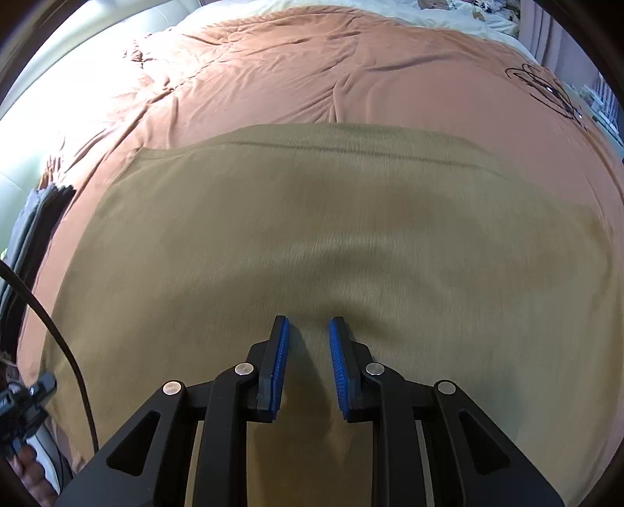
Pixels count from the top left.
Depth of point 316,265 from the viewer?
15.6 centimetres
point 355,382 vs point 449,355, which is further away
point 449,355
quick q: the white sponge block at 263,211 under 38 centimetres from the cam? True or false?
I can't tell, because I don't see any white sponge block.
